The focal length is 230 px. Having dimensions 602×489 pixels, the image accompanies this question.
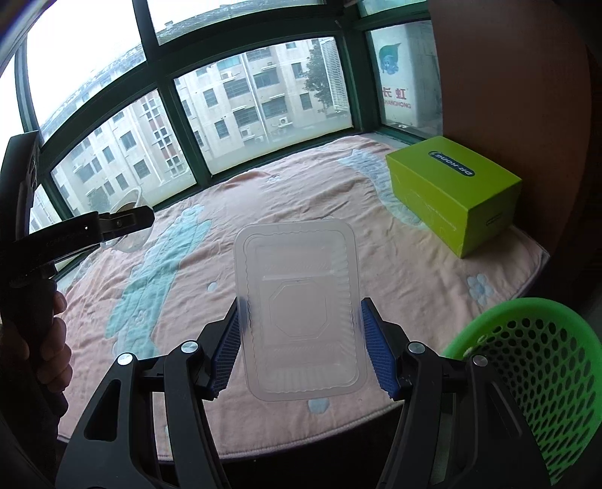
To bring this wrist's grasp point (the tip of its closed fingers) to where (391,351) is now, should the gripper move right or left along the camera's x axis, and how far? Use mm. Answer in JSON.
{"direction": "right", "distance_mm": 31}

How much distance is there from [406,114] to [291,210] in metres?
0.797

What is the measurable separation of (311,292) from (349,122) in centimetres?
85.6

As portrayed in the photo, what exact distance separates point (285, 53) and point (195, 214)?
0.596 metres

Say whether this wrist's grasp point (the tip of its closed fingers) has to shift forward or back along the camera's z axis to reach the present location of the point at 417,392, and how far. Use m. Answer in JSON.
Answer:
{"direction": "back", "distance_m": 0.078}

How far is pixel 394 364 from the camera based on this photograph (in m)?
0.067

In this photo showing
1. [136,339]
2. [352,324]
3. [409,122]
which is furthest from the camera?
[409,122]

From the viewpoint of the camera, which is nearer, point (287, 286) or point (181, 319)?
point (287, 286)

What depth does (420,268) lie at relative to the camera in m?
0.285

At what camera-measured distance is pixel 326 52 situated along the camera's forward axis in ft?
1.984

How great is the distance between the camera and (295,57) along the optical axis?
1.944ft

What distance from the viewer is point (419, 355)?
0.068 meters

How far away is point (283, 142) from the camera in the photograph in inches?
30.35

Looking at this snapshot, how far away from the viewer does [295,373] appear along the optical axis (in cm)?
11.1

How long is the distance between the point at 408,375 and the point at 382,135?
82.4cm

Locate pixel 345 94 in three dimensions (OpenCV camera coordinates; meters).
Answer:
(0.160, -0.551, 0.726)

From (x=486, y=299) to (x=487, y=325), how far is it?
7.3 centimetres

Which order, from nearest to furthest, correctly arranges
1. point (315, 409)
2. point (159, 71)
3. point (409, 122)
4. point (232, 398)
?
point (315, 409)
point (232, 398)
point (159, 71)
point (409, 122)

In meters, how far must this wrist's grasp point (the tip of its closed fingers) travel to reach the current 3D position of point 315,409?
0.144

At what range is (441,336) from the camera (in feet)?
0.676

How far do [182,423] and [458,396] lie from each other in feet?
0.290

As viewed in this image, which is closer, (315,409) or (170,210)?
(315,409)

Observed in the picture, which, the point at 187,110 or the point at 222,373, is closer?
the point at 222,373

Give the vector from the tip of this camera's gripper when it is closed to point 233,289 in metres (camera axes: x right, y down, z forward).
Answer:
(-0.109, 0.036, 0.218)

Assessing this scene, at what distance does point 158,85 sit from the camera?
47.9 centimetres

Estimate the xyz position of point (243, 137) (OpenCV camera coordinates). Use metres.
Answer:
(-0.203, -0.357, 0.713)

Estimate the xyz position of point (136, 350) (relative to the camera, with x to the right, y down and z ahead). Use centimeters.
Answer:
(-28.5, 18.2, 28.8)
